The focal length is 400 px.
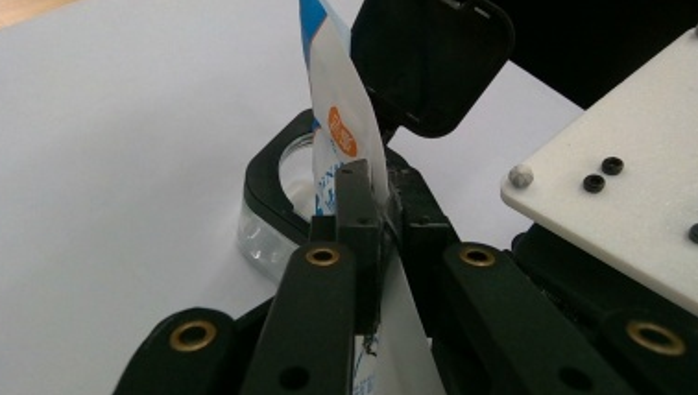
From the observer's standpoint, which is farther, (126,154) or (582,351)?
(126,154)

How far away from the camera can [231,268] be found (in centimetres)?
24.5

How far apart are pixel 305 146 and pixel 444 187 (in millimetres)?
155

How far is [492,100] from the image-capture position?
1.335 feet

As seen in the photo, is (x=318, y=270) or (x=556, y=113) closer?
(x=318, y=270)

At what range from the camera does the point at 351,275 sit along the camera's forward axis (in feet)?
0.233

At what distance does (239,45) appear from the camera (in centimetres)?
34.6

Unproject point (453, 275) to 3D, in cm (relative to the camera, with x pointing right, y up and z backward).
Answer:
(1.8, -1.4, -7.2)

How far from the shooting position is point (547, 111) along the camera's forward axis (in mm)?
426

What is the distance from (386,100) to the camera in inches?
8.69

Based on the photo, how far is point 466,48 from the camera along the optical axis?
0.188m

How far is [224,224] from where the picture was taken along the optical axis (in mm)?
258

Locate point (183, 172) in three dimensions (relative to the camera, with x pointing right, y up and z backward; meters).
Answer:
(-0.113, 0.017, -0.269)

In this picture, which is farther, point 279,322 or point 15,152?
point 15,152

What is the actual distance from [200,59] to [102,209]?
0.150 meters

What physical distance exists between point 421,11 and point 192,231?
7.20 inches

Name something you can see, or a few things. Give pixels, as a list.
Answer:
- packet [340, 124]
- small clear container [268, 209]

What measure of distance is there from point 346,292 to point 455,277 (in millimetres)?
20
